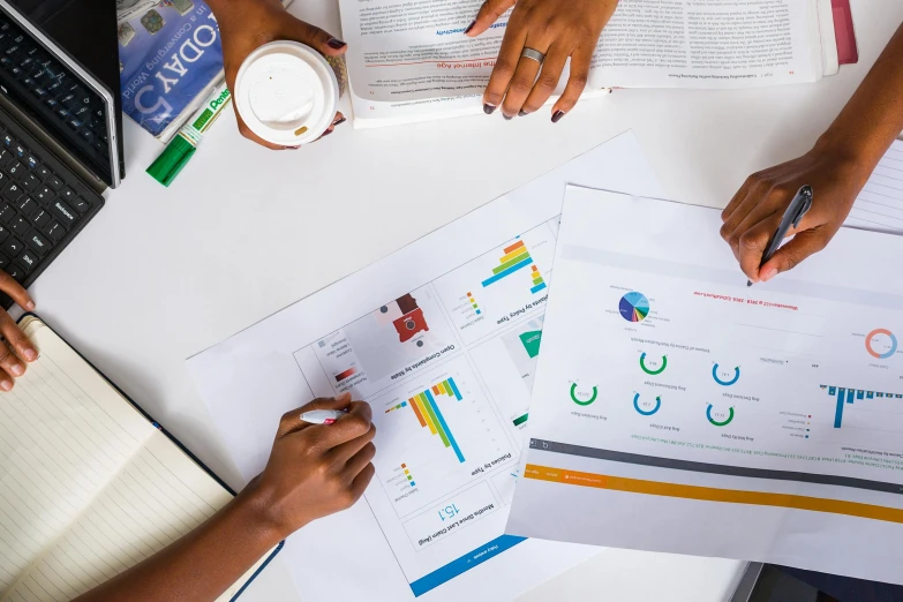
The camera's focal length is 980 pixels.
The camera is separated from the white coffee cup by 83.4 cm.
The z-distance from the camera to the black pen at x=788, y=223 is 85.9 cm.
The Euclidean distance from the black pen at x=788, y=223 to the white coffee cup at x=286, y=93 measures 45.1 cm.
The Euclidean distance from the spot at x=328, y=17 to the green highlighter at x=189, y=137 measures 17.8 cm.
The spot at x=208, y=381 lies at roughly 93.6 cm from the camera.
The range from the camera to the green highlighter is 93.9 cm.
